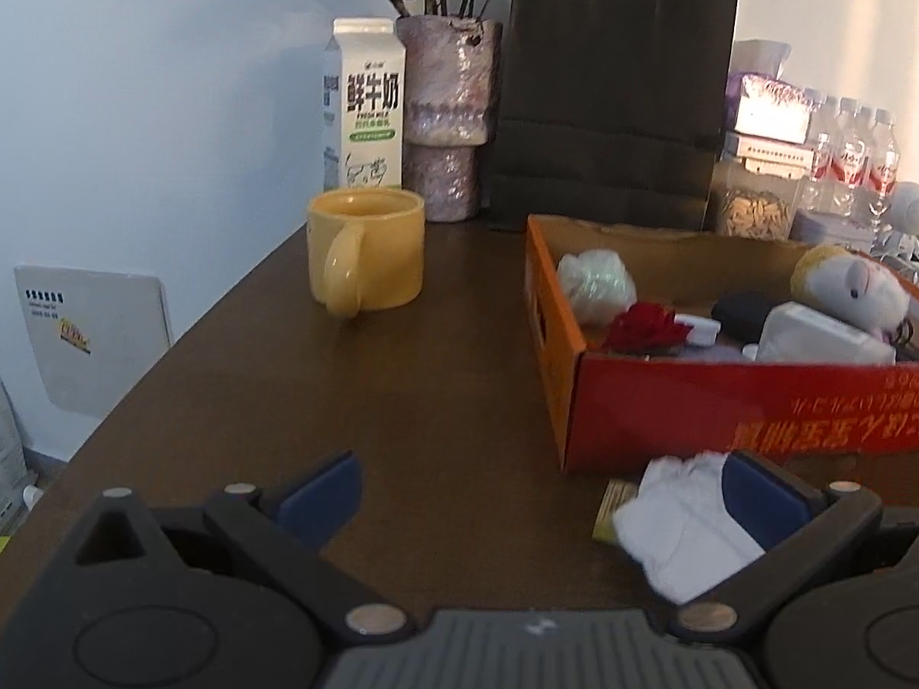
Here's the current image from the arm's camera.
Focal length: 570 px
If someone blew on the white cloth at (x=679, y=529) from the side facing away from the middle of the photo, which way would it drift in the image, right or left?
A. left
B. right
A
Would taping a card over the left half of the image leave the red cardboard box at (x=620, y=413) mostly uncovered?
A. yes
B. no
A
